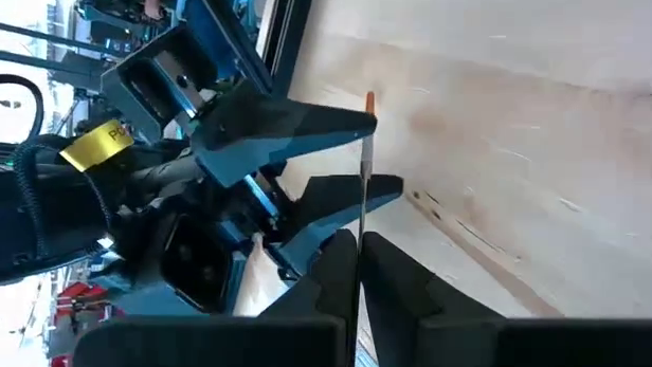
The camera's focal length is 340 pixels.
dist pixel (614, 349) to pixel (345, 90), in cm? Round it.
About 30 cm

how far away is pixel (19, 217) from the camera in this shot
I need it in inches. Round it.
About 7 in

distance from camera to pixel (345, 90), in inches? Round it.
About 12 in

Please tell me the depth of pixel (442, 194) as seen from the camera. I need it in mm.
About 204 mm

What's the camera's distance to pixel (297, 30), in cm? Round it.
About 41 cm

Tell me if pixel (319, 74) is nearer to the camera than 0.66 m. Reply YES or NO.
YES

